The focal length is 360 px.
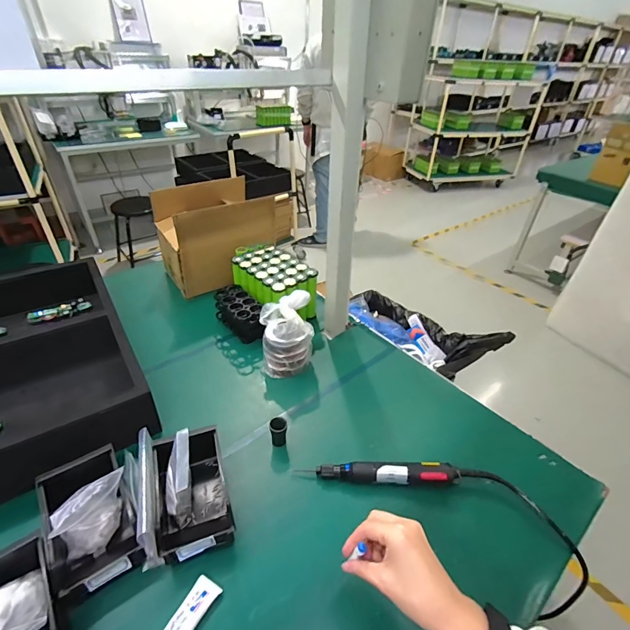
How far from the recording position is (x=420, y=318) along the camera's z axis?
4.222ft

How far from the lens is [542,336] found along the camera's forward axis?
2.415 m

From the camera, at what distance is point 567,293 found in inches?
86.24

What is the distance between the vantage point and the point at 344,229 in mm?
775

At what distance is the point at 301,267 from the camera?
962mm

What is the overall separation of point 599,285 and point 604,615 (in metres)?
1.572

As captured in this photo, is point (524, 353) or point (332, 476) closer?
point (332, 476)

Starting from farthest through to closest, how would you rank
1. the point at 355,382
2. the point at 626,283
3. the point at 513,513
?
the point at 626,283 > the point at 355,382 > the point at 513,513

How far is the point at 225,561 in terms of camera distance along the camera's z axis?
541mm

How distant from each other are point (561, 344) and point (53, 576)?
2.678 m

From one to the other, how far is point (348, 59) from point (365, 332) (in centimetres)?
61.1

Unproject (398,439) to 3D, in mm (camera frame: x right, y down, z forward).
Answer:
(163, 245, 712)

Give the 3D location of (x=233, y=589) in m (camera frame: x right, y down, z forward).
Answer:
(-0.113, 0.385, 0.509)

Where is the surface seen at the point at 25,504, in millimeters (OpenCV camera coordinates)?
(-505, 330, 635)

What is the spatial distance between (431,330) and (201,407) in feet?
2.689

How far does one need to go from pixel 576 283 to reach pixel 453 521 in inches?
82.68

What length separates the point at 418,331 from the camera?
1210mm

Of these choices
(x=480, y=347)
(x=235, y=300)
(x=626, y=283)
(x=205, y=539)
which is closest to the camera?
(x=205, y=539)

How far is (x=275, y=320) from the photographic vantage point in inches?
32.39

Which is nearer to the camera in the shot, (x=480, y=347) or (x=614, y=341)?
(x=480, y=347)

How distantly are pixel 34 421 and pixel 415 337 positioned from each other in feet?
3.350

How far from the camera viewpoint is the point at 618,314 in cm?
199.0
